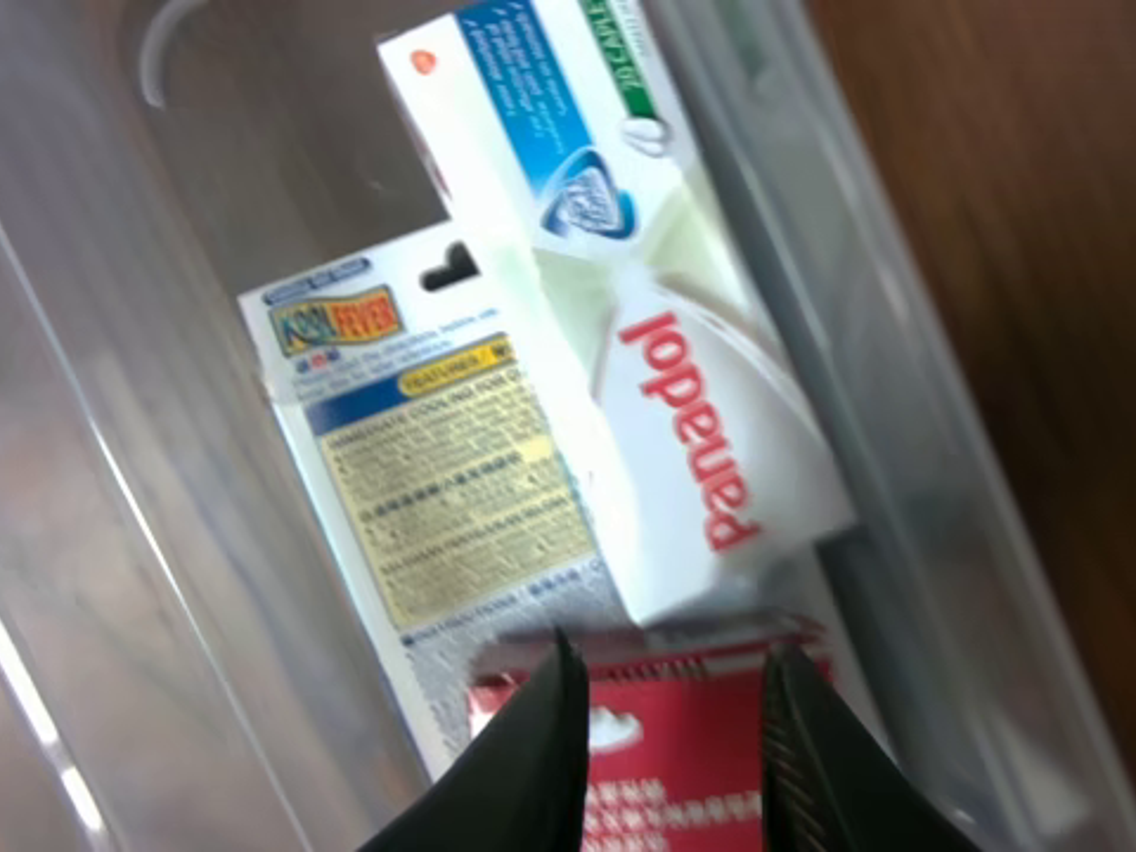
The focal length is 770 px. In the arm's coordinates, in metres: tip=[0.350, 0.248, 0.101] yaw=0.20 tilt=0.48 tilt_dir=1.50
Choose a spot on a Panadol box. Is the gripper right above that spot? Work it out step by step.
Panadol box: at (661, 403)
Going straight down, the gripper lands at: (637, 617)
Offset right in the picture ≈ 0.004 m
Offset up in the picture ≈ 0.040 m
Picture right, in the arm's axes = (cos(yaw), sin(yaw)) = (cos(0.20), sin(0.20)) = (0.980, 0.199)
Picture up, in the arm's axes = (-sin(yaw), cos(yaw)) = (-0.199, 0.980)
Move = offset right × picture right + offset up × picture up = 0.004 × (0.980, 0.199) + 0.040 × (-0.199, 0.980) = (-0.004, 0.040) m
New position = tip + move = (0.350, 0.248) + (-0.004, 0.040) = (0.346, 0.288) m
Length of the move = √((-0.004)² + 0.040²) = 0.040 m
Lined up (within 0.02 m)? 0.040 ≥ 0.02, so no
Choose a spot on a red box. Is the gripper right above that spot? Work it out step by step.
Red box: at (661, 758)
Going straight down, the gripper lands at: (637, 617)
Offset right in the picture ≈ 0.004 m
Offset up in the picture ≈ -0.025 m
Picture right, in the arm's axes = (cos(yaw), sin(yaw)) = (cos(0.20), sin(0.20)) = (0.980, 0.199)
Picture up, in the arm's axes = (-sin(yaw), cos(yaw)) = (-0.199, 0.980)
Move = offset right × picture right + offset up × picture up = 0.004 × (0.980, 0.199) + (-0.025) × (-0.199, 0.980) = (0.009, -0.024) m
New position = tip + move = (0.350, 0.248) + (0.009, -0.024) = (0.359, 0.224) m
Length of the move = √(0.009² + (-0.024)²) = 0.026 m
Lined up (within 0.02 m)? 0.026 ≥ 0.02, so no
